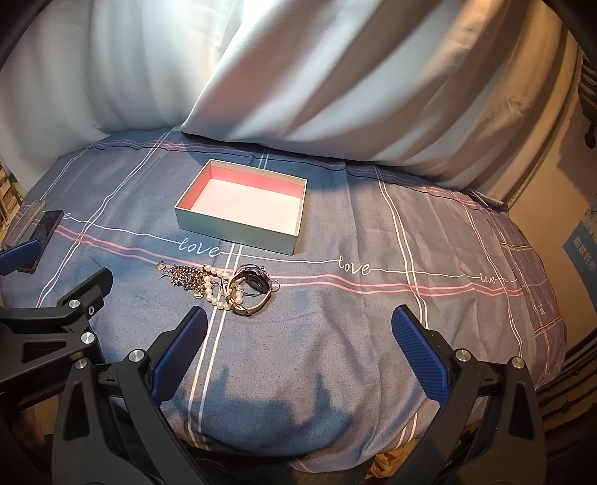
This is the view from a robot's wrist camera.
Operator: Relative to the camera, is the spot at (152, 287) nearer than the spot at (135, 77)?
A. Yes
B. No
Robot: A
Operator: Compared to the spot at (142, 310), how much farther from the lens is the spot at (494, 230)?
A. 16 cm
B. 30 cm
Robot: B
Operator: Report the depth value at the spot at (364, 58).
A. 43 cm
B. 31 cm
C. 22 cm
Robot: B
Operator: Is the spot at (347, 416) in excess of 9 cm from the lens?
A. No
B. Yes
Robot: B
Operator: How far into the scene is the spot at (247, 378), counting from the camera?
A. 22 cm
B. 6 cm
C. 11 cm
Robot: A
